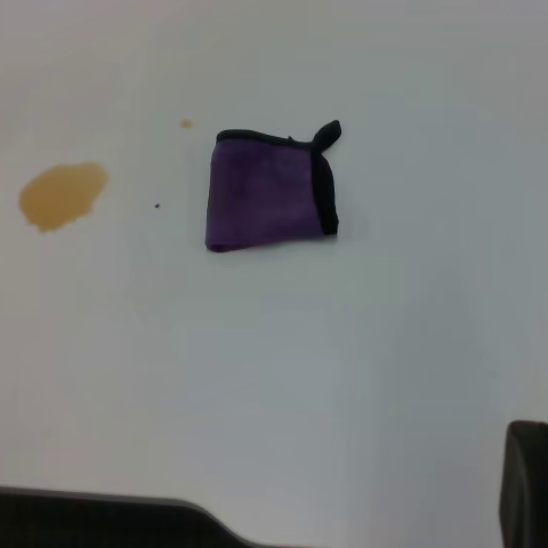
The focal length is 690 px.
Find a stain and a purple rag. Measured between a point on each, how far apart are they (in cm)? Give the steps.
Stain: pixel (59, 196), depth ≈ 58.9 cm
Purple rag: pixel (272, 183), depth ≈ 57.7 cm
Offset across the image ≈ 18.0 cm
Depth offset = 58.9 − 57.7 = 1.2 cm
Total distance = √(offset across the image² + depth offset²) = √(18.0² + 1.2²) = 18.0 cm
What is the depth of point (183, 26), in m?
0.700
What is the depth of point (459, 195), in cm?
59.0
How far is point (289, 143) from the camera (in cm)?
61.1
